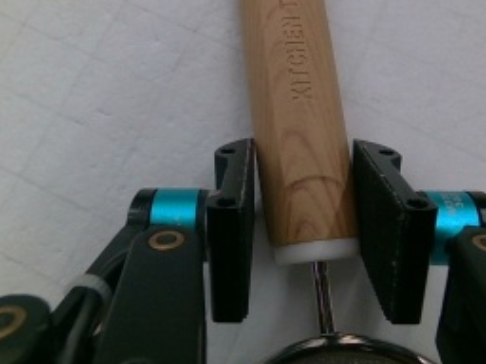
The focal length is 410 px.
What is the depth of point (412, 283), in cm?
7.3
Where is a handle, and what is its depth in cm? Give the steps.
Position in the image: (299, 122)
Edges: (252, 97), (337, 87)
Size in pixels = √((337 - 252)² + (97 - 87)²) = 86 px
Real size ≈ 2.1 cm
Distance = focal length · real size / size in pixels = 410 · 2.1 / 86 = 10.0 cm
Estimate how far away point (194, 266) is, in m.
0.061
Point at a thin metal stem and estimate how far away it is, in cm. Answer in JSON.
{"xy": [317, 266], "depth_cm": 8.6}
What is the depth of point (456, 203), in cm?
7.7
